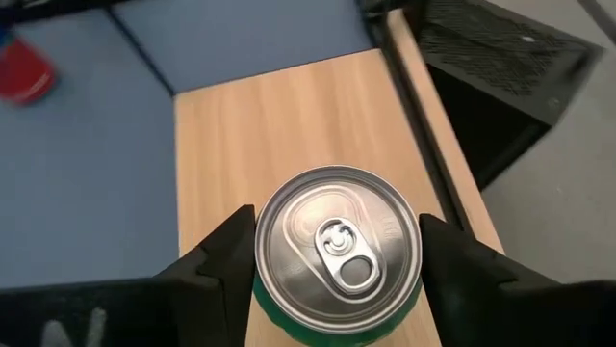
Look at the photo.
Operator: If the red can near (26,72) were picked up and set down right beside the green Sprite can near (339,242), would it have moved mostly toward the camera or away from the camera?
Robot: toward the camera
Operator: If a zoomed-in crop is centered on the green Sprite can near (339,242) and I want it on the red can near (26,72) instead, which way do I slide the crop, left or right?
Robot: left
Operator: Which side of the green Sprite can near (339,242), right or left as the camera sees it, would you poke so that it slides farther from the red can near (26,72)?
Robot: left
